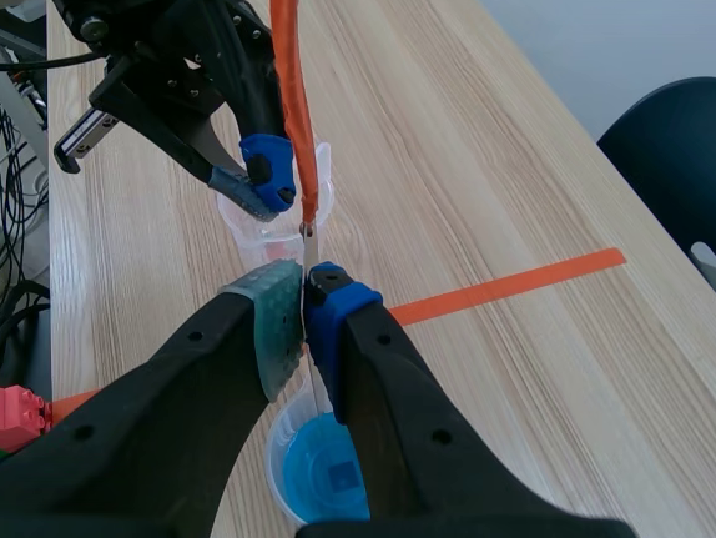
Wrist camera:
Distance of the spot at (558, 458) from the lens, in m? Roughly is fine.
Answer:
0.38 m
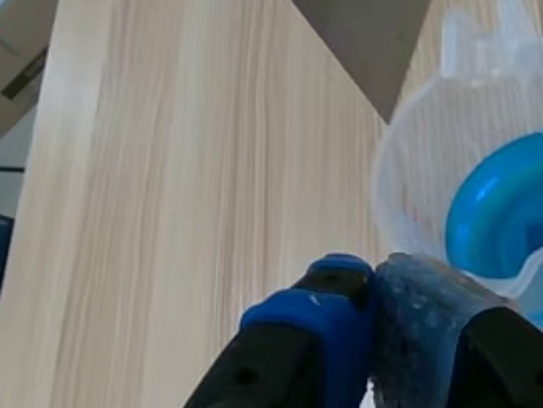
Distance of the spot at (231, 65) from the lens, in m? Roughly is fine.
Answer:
0.53 m
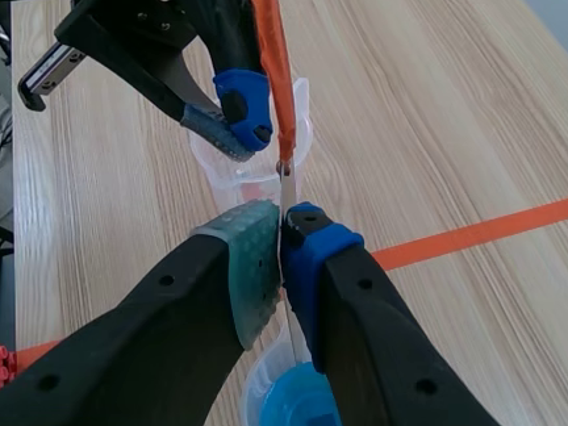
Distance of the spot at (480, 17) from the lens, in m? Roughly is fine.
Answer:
0.59 m
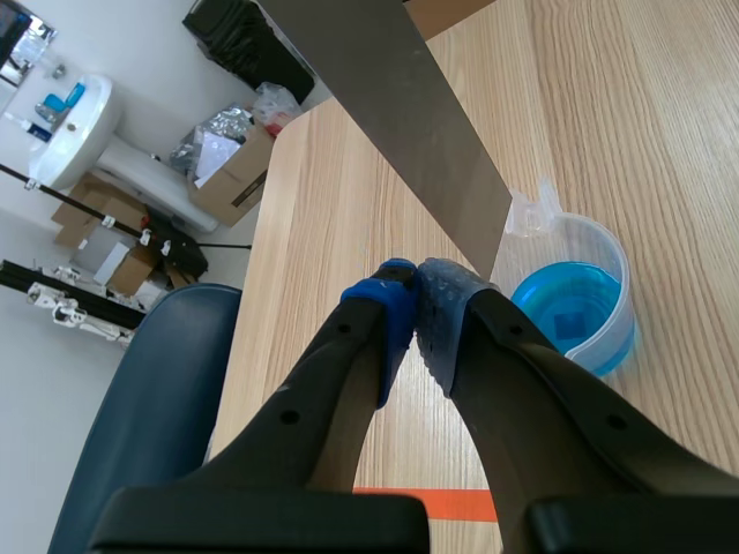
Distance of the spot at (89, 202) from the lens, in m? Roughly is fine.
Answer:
2.13 m
